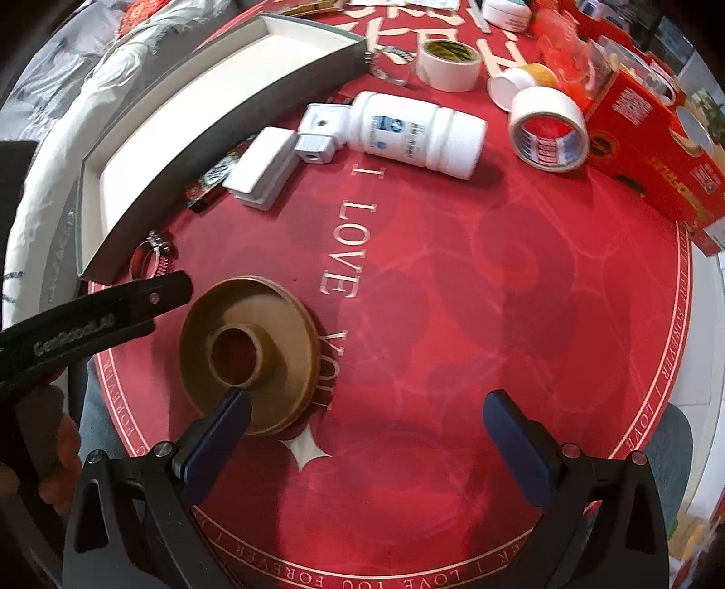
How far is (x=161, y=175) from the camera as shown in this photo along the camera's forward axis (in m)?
0.17

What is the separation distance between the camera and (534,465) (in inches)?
2.42

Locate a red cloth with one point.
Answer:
(476,317)

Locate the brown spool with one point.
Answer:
(247, 359)

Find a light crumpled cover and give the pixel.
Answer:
(59, 150)
